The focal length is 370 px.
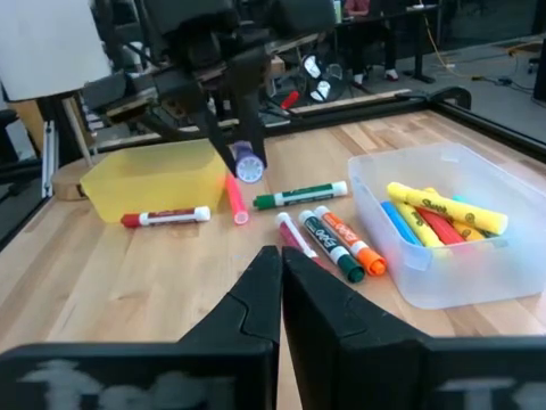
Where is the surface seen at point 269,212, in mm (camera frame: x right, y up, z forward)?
(-6, -9, 478)

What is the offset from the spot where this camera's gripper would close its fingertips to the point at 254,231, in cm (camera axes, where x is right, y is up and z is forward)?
(-2.7, -1.3, 32.9)

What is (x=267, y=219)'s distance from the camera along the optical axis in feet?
1.52

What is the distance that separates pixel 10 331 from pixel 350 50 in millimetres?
4432

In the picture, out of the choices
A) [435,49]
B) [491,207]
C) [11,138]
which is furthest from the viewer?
[435,49]

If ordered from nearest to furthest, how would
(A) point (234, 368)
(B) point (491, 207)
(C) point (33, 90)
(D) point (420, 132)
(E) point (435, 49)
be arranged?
(A) point (234, 368) → (B) point (491, 207) → (C) point (33, 90) → (D) point (420, 132) → (E) point (435, 49)

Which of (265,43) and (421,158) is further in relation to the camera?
(421,158)

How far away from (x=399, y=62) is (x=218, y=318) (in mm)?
5105

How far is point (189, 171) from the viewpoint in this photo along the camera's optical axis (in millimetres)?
465

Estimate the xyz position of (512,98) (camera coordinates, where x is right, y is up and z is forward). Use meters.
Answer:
(2.180, 0.971, 3.488)

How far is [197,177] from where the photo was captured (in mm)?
470

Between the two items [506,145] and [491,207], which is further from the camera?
[506,145]

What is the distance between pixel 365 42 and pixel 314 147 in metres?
4.03

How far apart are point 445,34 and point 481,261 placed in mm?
5712

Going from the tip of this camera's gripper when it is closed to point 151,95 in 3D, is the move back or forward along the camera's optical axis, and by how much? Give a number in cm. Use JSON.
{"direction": "forward", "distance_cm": 18.0}

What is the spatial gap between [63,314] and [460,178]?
0.44m

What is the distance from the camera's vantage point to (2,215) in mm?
2684

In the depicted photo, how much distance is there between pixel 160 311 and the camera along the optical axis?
0.34m

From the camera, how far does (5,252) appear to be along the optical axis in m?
0.47

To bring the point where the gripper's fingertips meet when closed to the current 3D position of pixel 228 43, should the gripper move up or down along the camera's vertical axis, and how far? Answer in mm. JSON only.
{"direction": "up", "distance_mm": 133}

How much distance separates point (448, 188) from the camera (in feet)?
1.43

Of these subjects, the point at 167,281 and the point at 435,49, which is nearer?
the point at 167,281

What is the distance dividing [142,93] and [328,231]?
0.22m

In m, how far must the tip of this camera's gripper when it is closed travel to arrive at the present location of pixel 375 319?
0.04

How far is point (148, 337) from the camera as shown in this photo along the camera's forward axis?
308 millimetres

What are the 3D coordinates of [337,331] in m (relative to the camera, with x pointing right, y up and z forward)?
(0.011, -0.021, 0.062)

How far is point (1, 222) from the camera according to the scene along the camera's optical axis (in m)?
2.59
